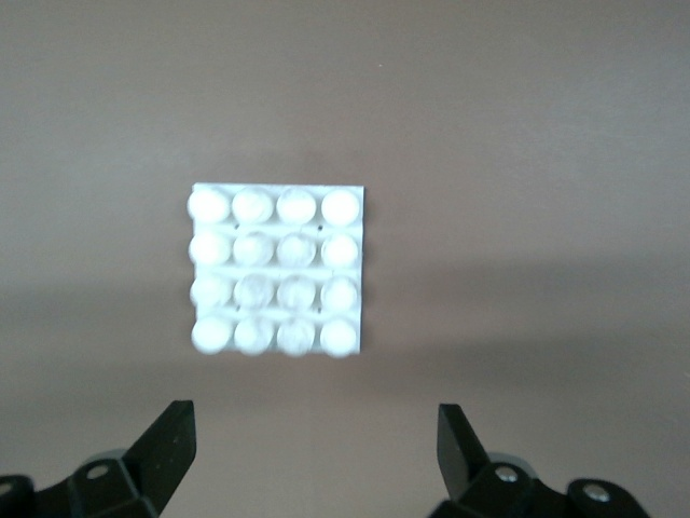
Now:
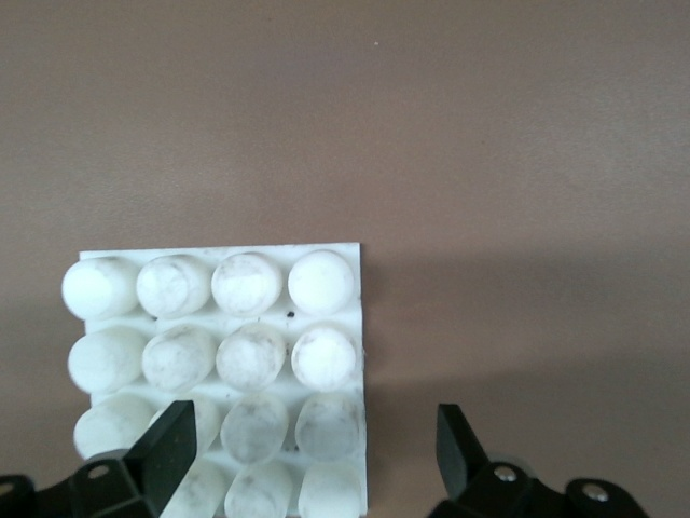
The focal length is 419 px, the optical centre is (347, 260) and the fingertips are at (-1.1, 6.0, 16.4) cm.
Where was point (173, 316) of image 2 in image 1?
[252, 223]
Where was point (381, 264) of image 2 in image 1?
[376, 201]
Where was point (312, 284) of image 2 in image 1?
[335, 208]
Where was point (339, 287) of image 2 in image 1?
[350, 211]
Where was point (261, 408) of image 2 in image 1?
[301, 279]
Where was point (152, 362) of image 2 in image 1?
[239, 249]
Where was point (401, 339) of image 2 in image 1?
[386, 246]
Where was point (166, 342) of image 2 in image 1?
[248, 238]
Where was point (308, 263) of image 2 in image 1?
[334, 196]
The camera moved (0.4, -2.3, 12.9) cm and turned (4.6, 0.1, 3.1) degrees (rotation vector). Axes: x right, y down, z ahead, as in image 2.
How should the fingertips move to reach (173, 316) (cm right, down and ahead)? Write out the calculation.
In image 1: (252, 223)
Lens distortion: small
Without the rotation = (252, 223) rotated by (-4.6, -0.1, -3.1) degrees = (251, 262)
Shift in x = 251 - 173 = 78 px
Pixels from centre = 251 - 347 = -96 px
Depth = (focal length * move right - pixels from centre * move ahead) / shift = (419 * 0.4 - (-96) * 12.9) / 78 = (167.6 - (-1238.4)) / 78 = 1406 / 78 = 18.0 cm
Right of the camera = (x - centre x) * depth / focal length = (173 - 347) * 18.0 / 419 = -7.5 cm
Down from the camera = (y - centre y) * depth / focal length = (316 - 260) * 18.0 / 419 = 2.4 cm
Offset = (right, down, depth) - fingertips = (-7.5, 2.4, 18.0) - (-1.1, 6.0, 16.4) = (-6.4, -3.6, 1.6) cm
Between the fingers? no
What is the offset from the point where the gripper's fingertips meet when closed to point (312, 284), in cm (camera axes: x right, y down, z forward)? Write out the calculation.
In image 1: (335, 208)
Lens distortion: small
Without the rotation = (335, 208) rotated by (-4.6, -0.1, -3.1) degrees = (332, 243)
Shift in y = 243 - 284 = -41 px
Pixels from centre = 243 - 260 = -17 px
Depth = (focal length * move down - pixels from centre * move ahead) / shift = (419 * (-2.3) - (-17) * 12.9) / (-41) = (-963.7 - (-219.3)) / (-41) = -744.4 / (-41) = 18.2 cm
Right of the camera = (x - centre x) * depth / focal length = (312 - 347) * 18.2 / 419 = -1.5 cm
Down from the camera = (y - centre y) * depth / focal length = (284 - 260) * 18.2 / 419 = 1.0 cm
Offset = (right, down, depth) - fingertips = (-1.5, 1.0, 18.2) - (-1.1, 6.0, 16.4) = (-0.4, -5.0, 1.8) cm
Between the fingers? no
